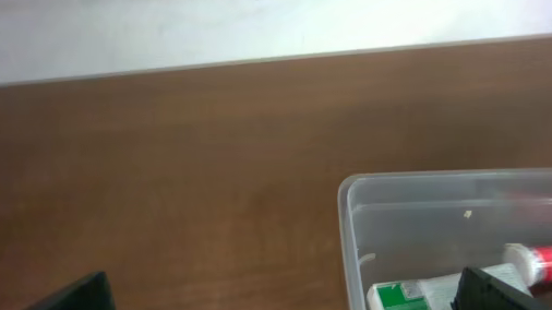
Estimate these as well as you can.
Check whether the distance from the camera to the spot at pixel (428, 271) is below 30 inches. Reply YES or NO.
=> YES
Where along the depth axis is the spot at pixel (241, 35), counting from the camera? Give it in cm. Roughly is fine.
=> I'd say 57 centimeters.
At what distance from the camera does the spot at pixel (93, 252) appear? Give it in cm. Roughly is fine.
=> I'd estimate 36 centimeters.
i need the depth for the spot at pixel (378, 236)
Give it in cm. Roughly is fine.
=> Somewhere near 31 centimeters.
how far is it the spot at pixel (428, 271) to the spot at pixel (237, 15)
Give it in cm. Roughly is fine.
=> I'd say 44 centimeters.
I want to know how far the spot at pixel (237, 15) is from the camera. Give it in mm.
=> Looks like 547 millimeters.
